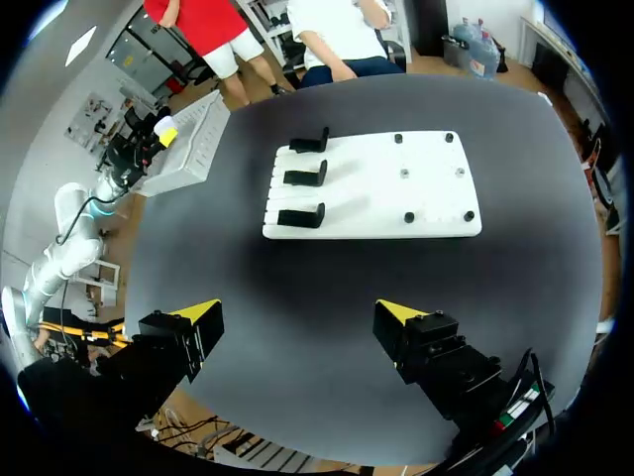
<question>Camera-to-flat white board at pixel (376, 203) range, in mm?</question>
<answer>Approximately 250 millimetres.</answer>
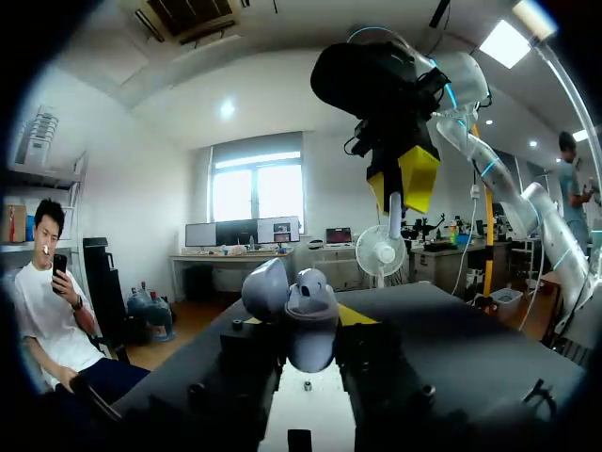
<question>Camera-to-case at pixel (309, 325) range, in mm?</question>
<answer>Approximately 76 millimetres.</answer>
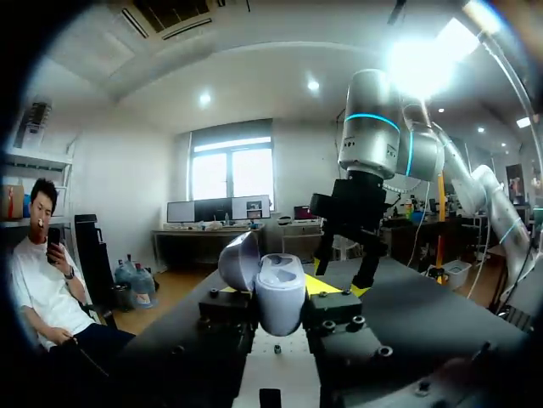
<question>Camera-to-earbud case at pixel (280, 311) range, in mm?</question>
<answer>Approximately 81 millimetres.</answer>
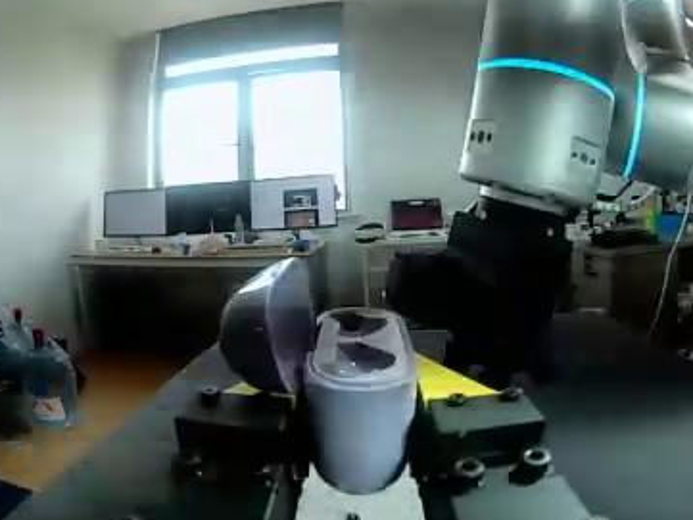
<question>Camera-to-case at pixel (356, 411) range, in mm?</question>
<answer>Approximately 87 millimetres.</answer>
